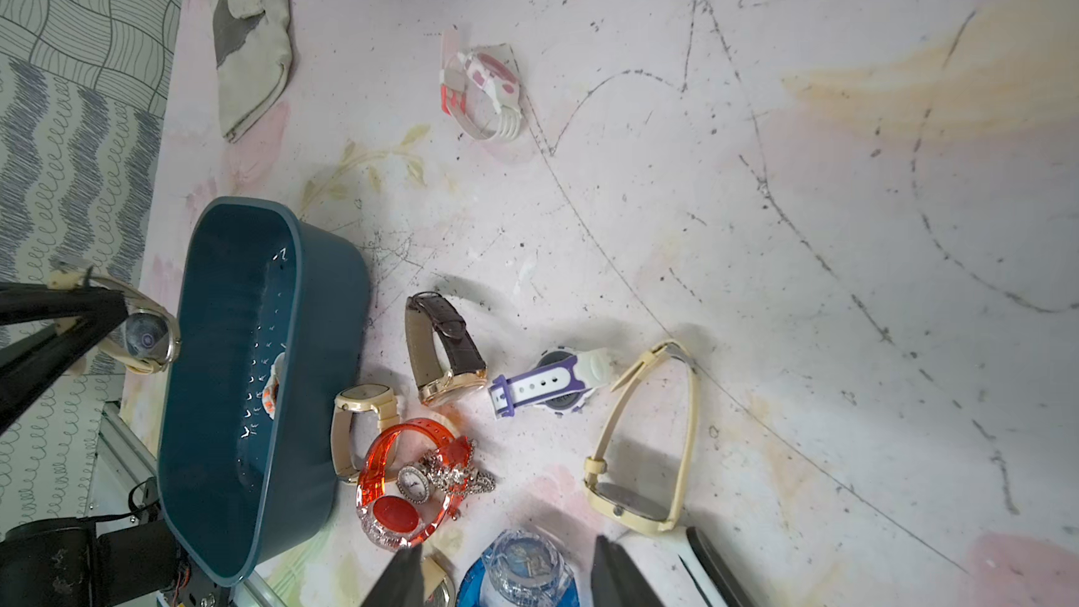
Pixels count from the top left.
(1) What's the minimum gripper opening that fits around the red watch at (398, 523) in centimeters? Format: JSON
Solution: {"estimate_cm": 6.4}
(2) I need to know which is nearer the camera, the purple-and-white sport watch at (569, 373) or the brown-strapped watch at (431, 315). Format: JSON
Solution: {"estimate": "purple-and-white sport watch"}
